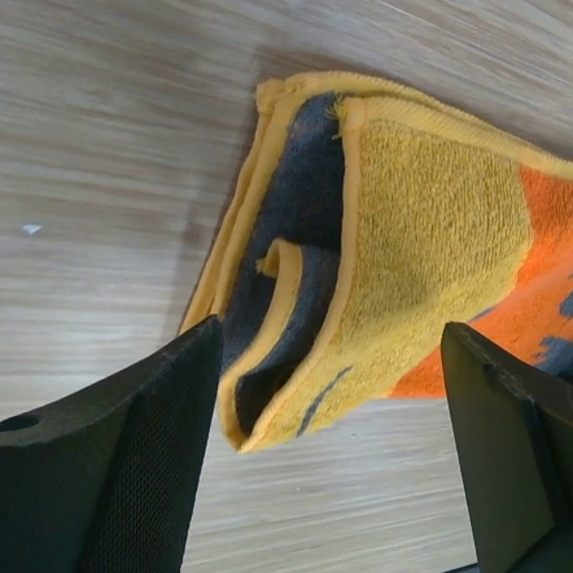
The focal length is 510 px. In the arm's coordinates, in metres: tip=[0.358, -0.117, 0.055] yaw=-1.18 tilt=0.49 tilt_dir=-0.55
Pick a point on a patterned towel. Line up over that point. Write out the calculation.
Patterned towel: pixel (388, 217)
Spot straight below the gripper: (335, 327)
Gap right in the image ≈ 0.020 m
Gap up in the image ≈ 0.028 m
Image right, in the arm's axes = (cos(yaw), sin(yaw)) = (cos(-1.18), sin(-1.18)) = (0.381, -0.925)
Image up, in the arm's axes = (-sin(yaw), cos(yaw)) = (0.925, 0.381)
Move = gap right × image right + gap up × image up = 0.020 × (0.381, -0.925) + 0.028 × (0.925, 0.381) = (0.034, -0.008) m
New position = tip + move = (0.358, -0.117) + (0.034, -0.008) = (0.392, -0.125) m
Length of the move = √(0.034² + (-0.008)²) = 0.035 m
Lined up to begin with (within 0.02 m)? 0.035 ≥ 0.02, so no
